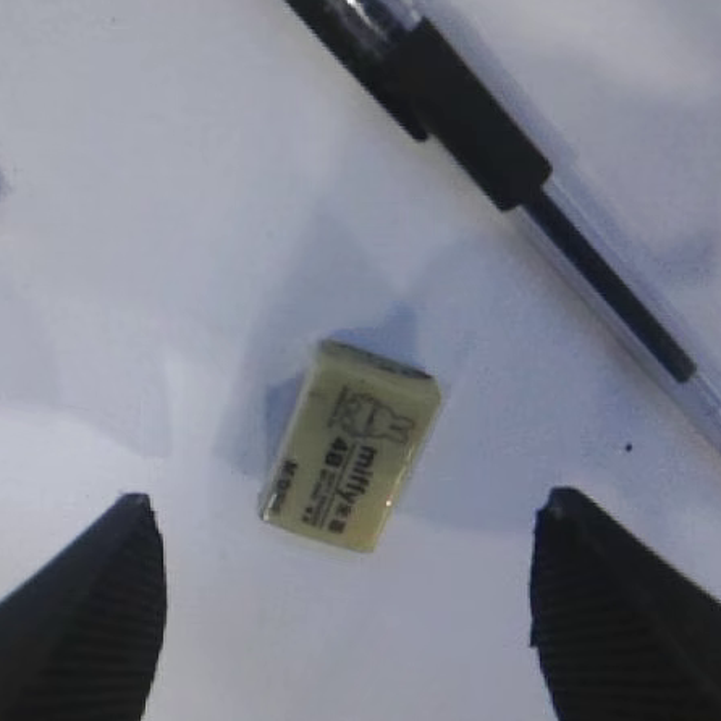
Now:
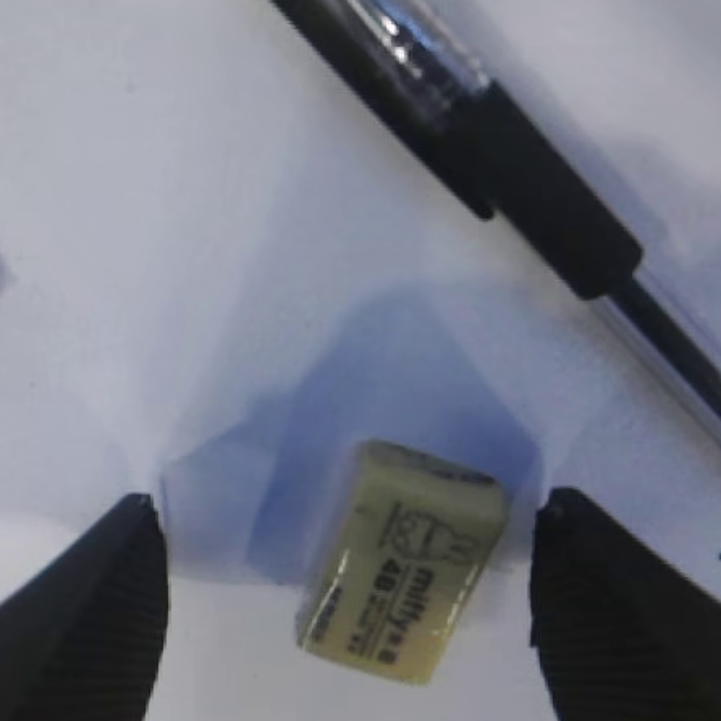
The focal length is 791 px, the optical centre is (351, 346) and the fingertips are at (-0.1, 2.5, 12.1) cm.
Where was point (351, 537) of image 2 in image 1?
[304, 418]
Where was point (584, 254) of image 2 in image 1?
[500, 167]
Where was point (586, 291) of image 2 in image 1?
[503, 203]
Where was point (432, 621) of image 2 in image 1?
[376, 494]
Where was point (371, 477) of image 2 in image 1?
[322, 366]
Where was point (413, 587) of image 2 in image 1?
[358, 463]
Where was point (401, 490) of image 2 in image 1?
[348, 376]
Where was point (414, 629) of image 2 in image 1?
[360, 501]
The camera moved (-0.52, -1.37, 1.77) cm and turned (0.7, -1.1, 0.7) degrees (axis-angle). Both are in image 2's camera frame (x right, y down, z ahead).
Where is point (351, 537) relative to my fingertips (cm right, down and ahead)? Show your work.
Same point in image 1: (304, 418)
Lens distortion: small
Without the rotation = (304, 418) rotated by (-0.7, 1.1, -0.7) degrees = (320, 428)
Shift in y = 428 − 537 = -109 px
Pixels from centre = 428 − 346 = 82 px
Depth = (focal length × move down − pixels from centre × move ahead) / shift = (791 × (-1.37) − 82 × 1.77) / (-109) = (-1083.67 − 145.14) / (-109) = -1228.81 / (-109) = 11.3 cm
Right of the camera = (x − centre x) × depth / focal length = (351 − 351) × 11.3 / 791 = 0.0 cm
Down from the camera = (y − centre y) × depth / focal length = (537 − 346) × 11.3 / 791 = 2.7 cm
Offset = (right, down, depth) − fingertips = (0.0, 2.7, 11.3) − (-0.1, 2.5, 12.1) = (0.1, 0.2, -0.8) cm
Between the fingers? yes
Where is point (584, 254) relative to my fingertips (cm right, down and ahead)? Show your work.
Same point in image 1: (500, 167)
Lens distortion: small
Without the rotation = (500, 167) rotated by (-0.7, 1.1, -0.7) degrees = (513, 175)
Shift in y = 175 − 254 = -79 px
Pixels from centre = 175 − 346 = -171 px
Depth = (focal length × move down − pixels from centre × move ahead) / shift = (791 × (-1.37) − (-171) × 1.77) / (-79) = (-1083.67 − (-302.67)) / (-79) = -781 / (-79) = 9.9 cm
Right of the camera = (x − centre x) × depth / focal length = (584 − 351) × 9.9 / 791 = 2.9 cm
Down from the camera = (y − centre y) × depth / focal length = (254 − 346) × 9.9 / 791 = -1.2 cm
Offset = (right, down, depth) − fingertips = (2.9, -1.2, 9.9) − (-0.1, 2.5, 12.1) = (3.0, -3.7, -2.2) cm
Between the fingers? no
